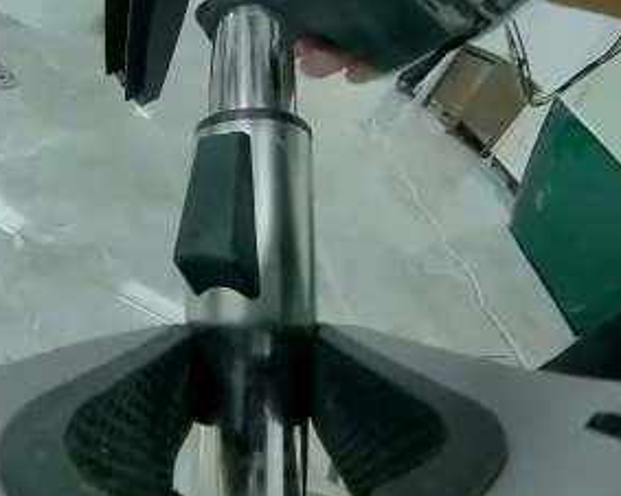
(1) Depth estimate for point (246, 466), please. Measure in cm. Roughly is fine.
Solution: 10 centimetres
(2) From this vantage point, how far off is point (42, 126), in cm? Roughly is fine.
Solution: 44 centimetres
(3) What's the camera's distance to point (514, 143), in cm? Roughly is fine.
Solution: 240 centimetres
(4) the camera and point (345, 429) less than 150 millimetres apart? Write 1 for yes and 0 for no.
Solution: 1
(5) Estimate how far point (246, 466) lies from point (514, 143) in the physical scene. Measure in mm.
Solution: 2944 millimetres
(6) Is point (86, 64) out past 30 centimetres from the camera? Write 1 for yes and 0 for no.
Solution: 1
